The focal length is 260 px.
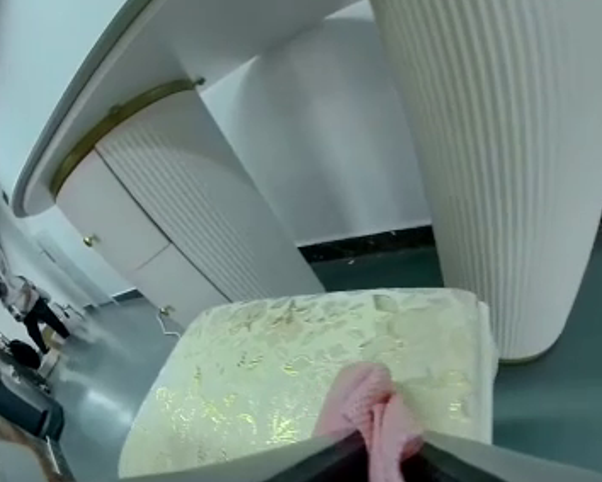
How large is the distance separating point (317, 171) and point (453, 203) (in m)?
0.60

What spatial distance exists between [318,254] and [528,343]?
2.766 ft

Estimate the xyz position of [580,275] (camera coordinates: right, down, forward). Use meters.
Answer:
(0.433, 0.029, 0.249)

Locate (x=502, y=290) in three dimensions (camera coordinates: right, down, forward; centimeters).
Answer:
(30.3, 6.4, 30.4)

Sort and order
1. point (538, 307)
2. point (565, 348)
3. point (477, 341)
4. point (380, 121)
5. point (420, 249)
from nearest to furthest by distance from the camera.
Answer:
point (477, 341)
point (538, 307)
point (565, 348)
point (380, 121)
point (420, 249)

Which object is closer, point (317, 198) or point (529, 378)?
point (529, 378)

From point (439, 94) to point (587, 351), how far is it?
23.37 inches

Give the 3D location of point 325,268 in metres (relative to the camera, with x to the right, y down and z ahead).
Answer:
(0.098, 0.109, 1.051)

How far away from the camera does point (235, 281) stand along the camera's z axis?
60.1 cm

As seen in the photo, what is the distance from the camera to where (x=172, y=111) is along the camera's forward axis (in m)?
0.50

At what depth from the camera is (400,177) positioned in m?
0.75

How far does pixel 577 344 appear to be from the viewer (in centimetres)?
30.9

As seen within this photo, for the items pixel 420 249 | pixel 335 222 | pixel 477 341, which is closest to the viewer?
pixel 477 341

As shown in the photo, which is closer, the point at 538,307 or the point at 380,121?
the point at 538,307

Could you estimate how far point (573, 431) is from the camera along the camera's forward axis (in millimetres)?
206

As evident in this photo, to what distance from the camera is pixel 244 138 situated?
890mm

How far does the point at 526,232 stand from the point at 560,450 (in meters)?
0.43

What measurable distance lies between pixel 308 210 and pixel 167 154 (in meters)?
0.56

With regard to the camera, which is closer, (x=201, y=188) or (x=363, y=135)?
(x=201, y=188)

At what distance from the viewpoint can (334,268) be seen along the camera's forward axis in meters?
1.02

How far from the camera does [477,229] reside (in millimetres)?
287

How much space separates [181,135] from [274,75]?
0.37m

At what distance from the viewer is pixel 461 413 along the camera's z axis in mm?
101
